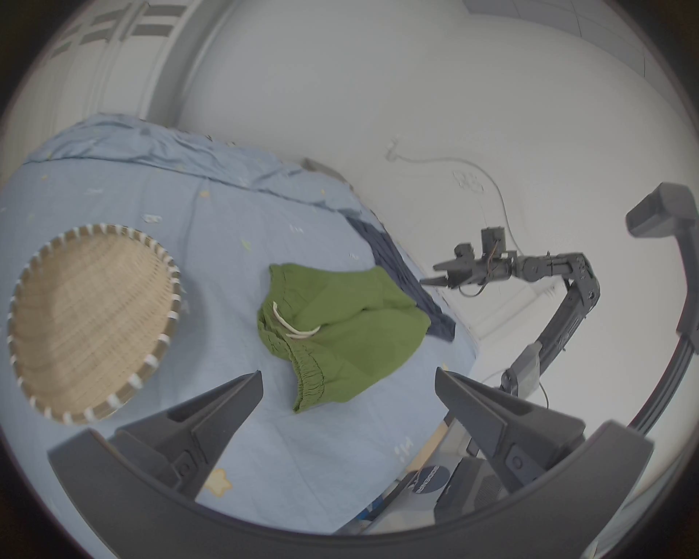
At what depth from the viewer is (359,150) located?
1564mm

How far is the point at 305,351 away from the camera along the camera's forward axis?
0.817 ft

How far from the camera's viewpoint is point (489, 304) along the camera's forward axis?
792 mm

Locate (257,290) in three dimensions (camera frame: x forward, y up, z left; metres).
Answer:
(0.345, -0.022, 0.178)

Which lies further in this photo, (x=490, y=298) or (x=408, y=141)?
(x=408, y=141)

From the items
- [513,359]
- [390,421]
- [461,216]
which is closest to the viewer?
[390,421]

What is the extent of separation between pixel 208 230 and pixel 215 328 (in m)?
0.248

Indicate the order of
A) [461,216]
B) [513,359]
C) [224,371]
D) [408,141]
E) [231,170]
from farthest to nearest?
[408,141]
[461,216]
[513,359]
[231,170]
[224,371]

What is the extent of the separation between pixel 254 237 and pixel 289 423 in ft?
1.355

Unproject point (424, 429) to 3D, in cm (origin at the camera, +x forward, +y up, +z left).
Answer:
(32.2, -32.3, -16.3)

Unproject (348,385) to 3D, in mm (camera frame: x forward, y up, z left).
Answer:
(247, -151, 0)

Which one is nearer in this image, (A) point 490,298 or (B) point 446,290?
(A) point 490,298

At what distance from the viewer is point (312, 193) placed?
79.2 cm

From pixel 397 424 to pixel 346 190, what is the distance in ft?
3.588

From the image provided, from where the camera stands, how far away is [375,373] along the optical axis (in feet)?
1.055

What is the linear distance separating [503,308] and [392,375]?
2.414 feet

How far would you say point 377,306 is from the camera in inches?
18.38

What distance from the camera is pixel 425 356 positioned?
0.508 meters

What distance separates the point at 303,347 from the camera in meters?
0.256

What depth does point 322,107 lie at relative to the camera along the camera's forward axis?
4.051 ft

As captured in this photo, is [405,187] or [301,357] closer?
[301,357]

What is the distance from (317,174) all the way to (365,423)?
1.094 metres

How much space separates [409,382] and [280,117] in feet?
6.075
